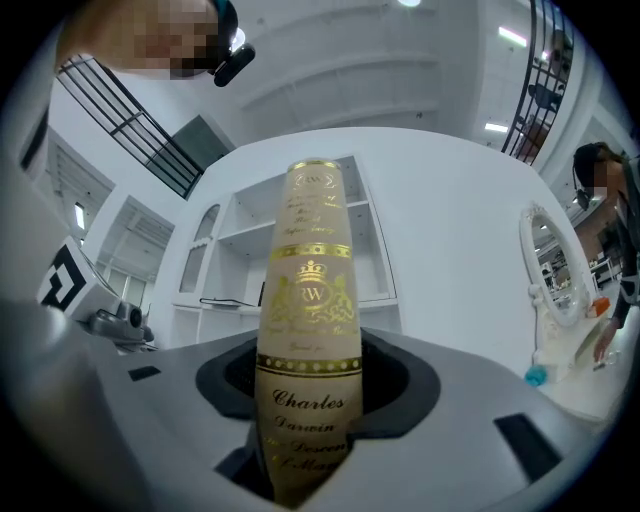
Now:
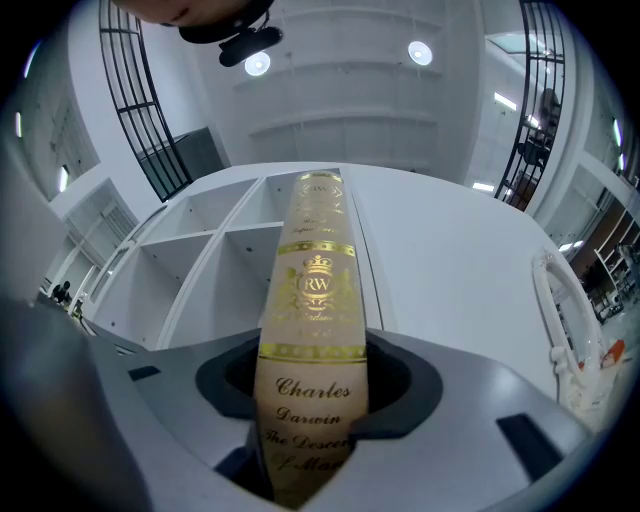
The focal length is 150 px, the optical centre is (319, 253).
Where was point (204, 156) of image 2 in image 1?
[204, 142]
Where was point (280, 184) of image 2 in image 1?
hidden
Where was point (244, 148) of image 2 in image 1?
[241, 124]
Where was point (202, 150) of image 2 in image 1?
[200, 137]
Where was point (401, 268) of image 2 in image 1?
[404, 220]
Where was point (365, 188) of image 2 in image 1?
[373, 154]
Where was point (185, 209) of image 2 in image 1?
[235, 202]
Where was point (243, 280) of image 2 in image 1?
hidden
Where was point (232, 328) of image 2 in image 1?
hidden
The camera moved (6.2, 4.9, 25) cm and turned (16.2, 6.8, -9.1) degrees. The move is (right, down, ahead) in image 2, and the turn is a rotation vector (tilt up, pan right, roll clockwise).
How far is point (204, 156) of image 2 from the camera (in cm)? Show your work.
Same point in image 1: (204, 142)
Lens distortion: too large to triangulate
Depth by eye: about 276.4 cm
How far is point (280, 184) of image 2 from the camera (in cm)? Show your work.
Same point in image 1: hidden, so can't triangulate
Depth by eye: about 50.8 cm
